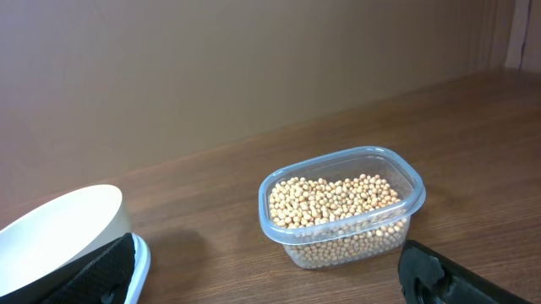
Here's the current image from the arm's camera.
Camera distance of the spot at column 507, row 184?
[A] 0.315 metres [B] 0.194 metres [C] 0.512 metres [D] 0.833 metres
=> A
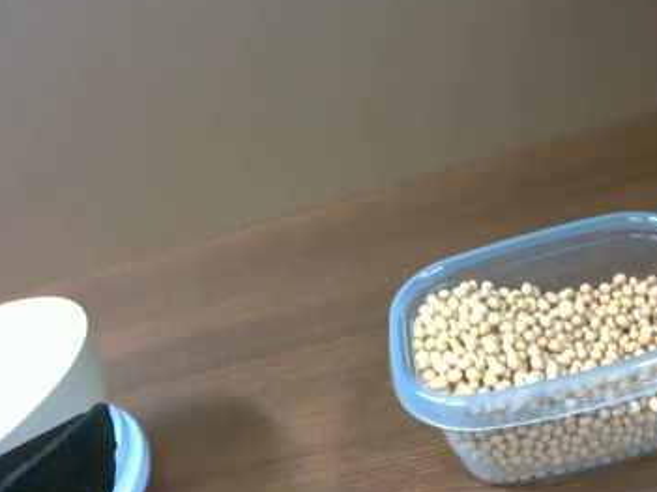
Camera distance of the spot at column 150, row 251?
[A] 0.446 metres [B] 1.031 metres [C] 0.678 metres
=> C
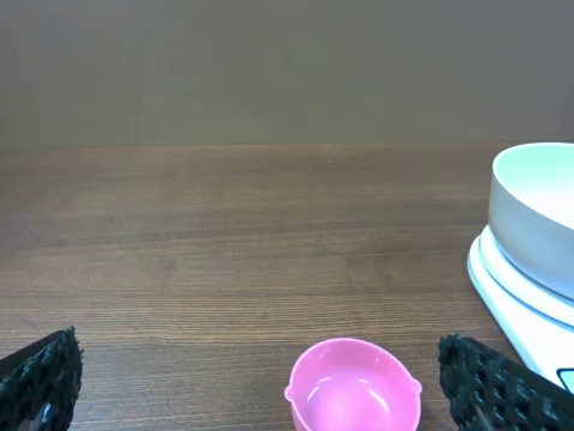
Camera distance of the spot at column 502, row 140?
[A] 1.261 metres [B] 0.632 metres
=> B
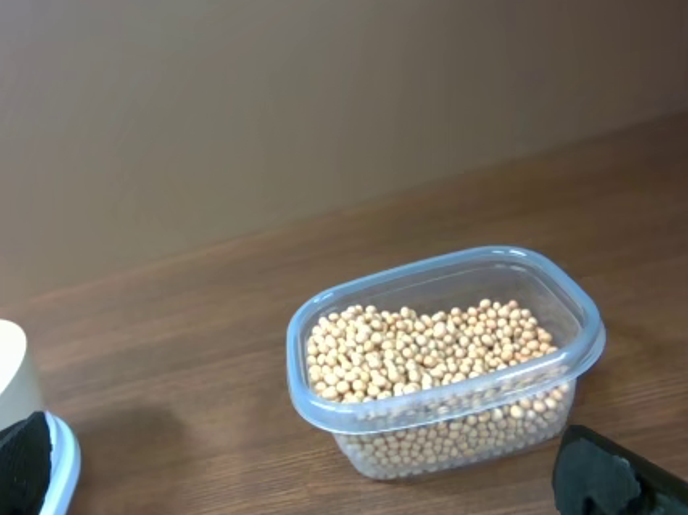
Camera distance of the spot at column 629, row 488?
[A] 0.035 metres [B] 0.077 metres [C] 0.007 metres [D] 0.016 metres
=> B
